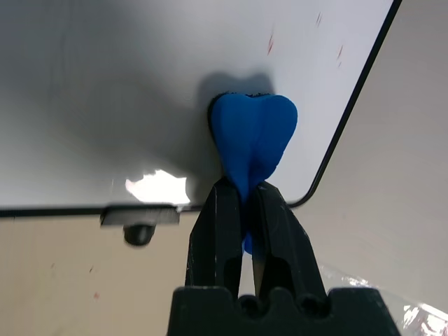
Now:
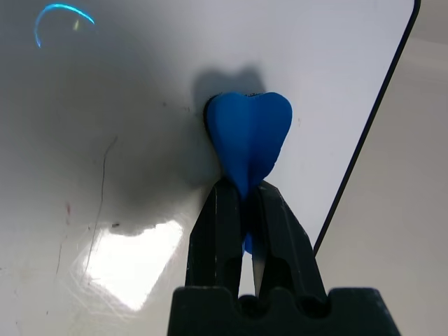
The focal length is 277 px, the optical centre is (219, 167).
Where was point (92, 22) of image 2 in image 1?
out of view
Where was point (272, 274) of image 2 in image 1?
on the gripper
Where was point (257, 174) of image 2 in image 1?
moved
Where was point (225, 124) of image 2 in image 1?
moved
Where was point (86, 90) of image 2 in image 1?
out of view
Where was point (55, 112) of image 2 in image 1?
out of view
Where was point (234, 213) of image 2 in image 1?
on the gripper
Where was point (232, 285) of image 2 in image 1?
on the gripper
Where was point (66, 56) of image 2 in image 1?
out of view
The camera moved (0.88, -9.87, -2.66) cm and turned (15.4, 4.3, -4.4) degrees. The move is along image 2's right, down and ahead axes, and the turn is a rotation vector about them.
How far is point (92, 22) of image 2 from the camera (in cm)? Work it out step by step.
In image 1: out of view, so can't triangulate
Depth by eye: about 8.7 cm
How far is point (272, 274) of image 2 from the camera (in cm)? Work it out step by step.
In image 1: it moves with the camera, so can't triangulate
Depth by eye: about 8.2 cm
